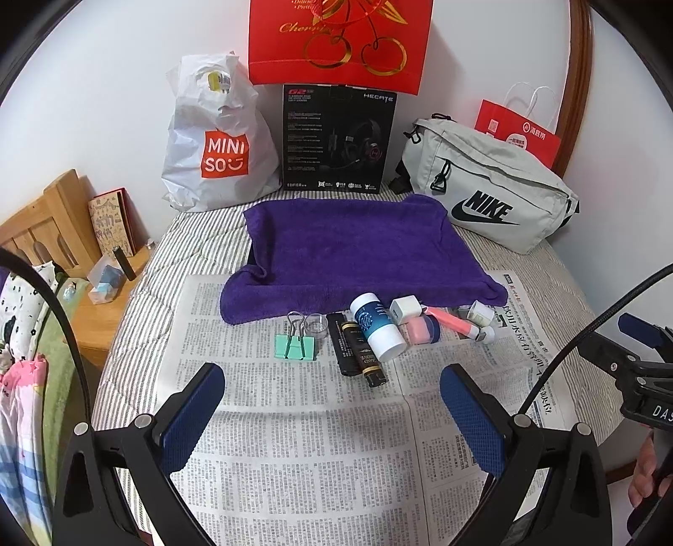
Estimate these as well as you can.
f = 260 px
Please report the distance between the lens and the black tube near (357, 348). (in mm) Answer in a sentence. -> In camera coordinates, the black tube near (357, 348) has a depth of 268 mm.
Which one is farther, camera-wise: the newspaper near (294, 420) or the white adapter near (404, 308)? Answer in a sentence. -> Comparing the white adapter near (404, 308) and the newspaper near (294, 420), the more distant object is the white adapter.
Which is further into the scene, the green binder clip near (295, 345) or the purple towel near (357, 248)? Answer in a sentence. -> Depth comparison of the green binder clip near (295, 345) and the purple towel near (357, 248): the farther is the purple towel.
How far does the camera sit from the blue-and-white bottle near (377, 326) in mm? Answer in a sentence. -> Looking through the camera, the blue-and-white bottle near (377, 326) is about 271 mm away.
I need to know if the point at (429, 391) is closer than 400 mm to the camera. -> Yes
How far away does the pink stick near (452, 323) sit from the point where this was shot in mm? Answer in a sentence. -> The z-distance from the camera to the pink stick near (452, 323) is 308 mm.
